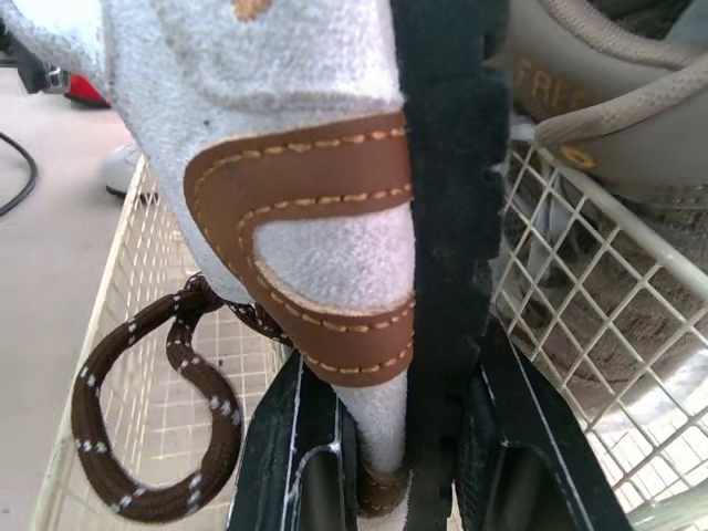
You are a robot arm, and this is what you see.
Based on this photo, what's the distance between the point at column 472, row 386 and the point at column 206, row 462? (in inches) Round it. 2 inches
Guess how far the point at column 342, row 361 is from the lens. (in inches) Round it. 2 inches
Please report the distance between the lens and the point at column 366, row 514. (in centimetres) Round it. 8 centimetres
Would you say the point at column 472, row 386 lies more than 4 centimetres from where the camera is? yes
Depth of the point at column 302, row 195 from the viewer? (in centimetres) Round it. 5 centimetres
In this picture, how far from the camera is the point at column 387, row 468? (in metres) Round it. 0.07 metres
